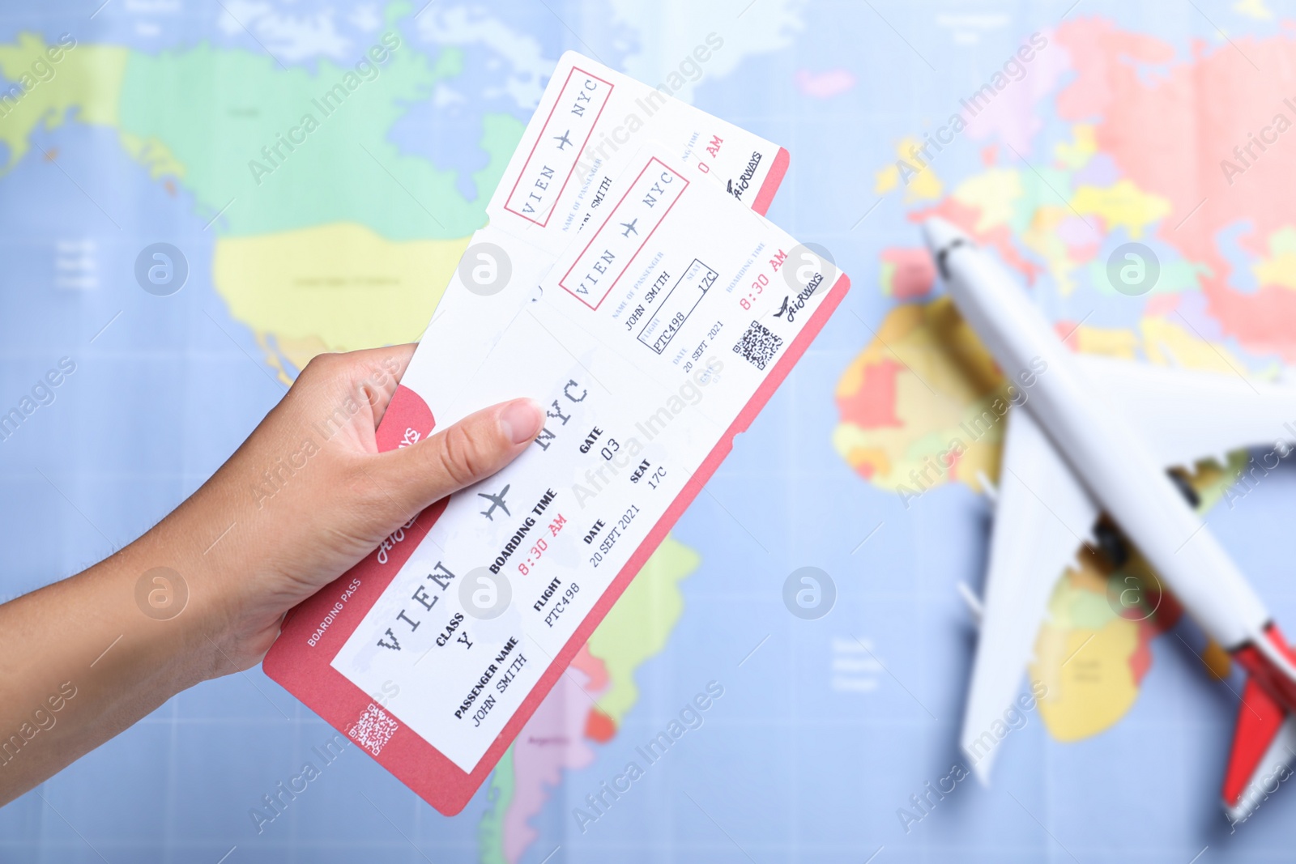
The physical length of the white airplane fuselage at (1102, 446) comes to roughly 8.3in.
To fit around the white airplane fuselage at (1102, 446), the fingers should spread 1.0in.
